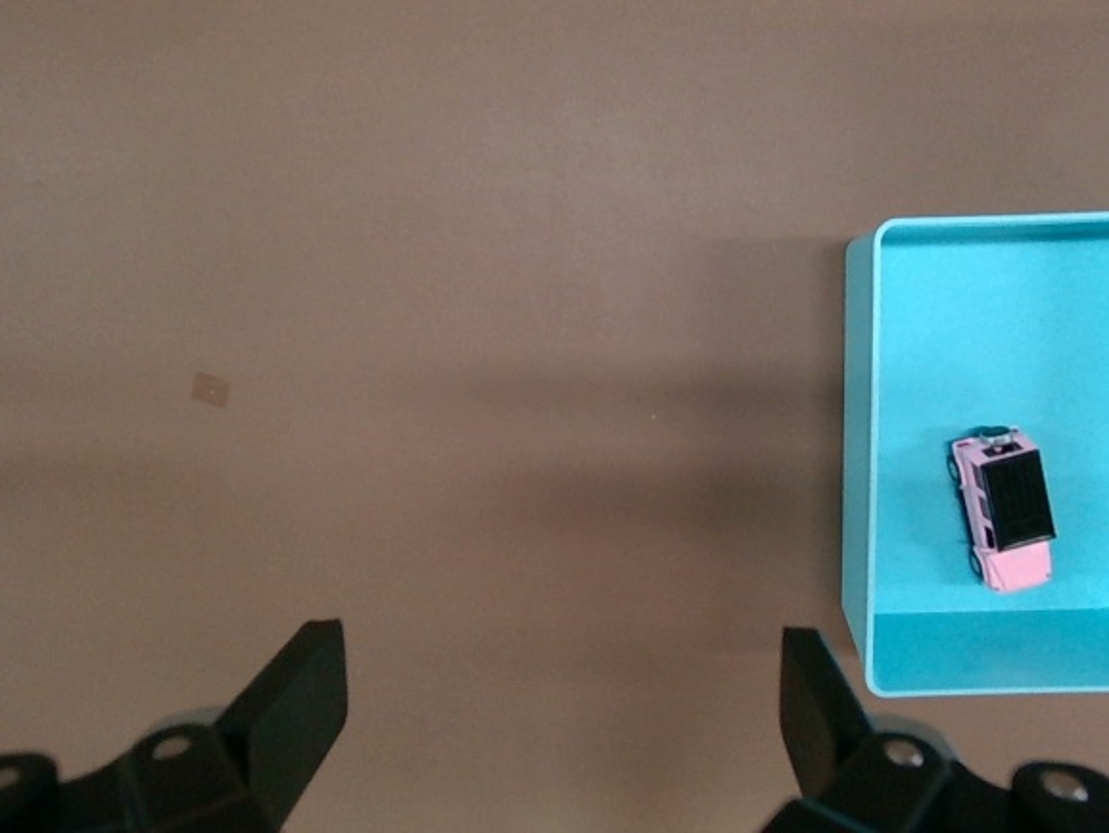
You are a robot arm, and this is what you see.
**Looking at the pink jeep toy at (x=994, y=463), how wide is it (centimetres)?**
5.6 cm or so.

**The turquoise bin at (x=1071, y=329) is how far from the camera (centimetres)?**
Its depth is about 55.8 cm.

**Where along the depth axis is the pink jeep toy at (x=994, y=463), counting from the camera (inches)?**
Depth: 20.6 in.

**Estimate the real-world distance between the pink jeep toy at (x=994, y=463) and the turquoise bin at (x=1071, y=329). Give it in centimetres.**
That's roughly 12.8 cm.

